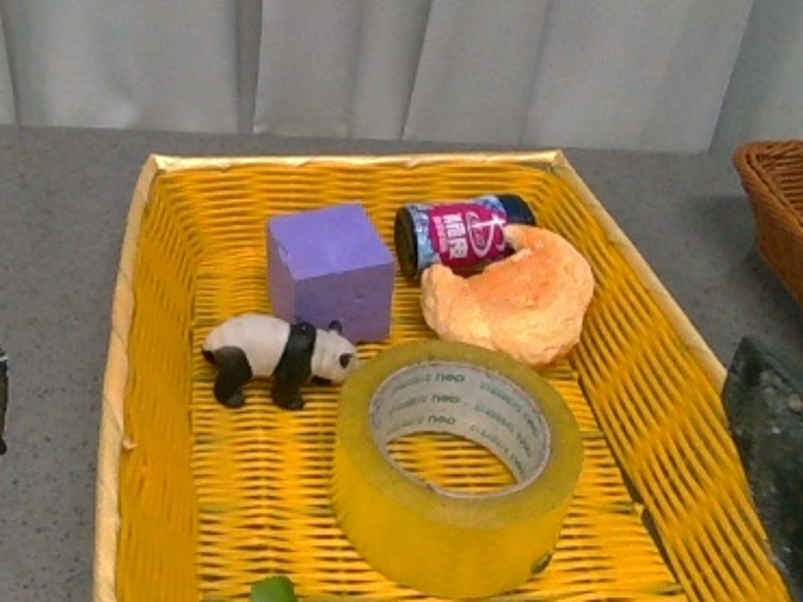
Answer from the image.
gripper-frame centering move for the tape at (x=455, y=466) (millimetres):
right: 79 and down: 262
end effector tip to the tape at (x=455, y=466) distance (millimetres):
358
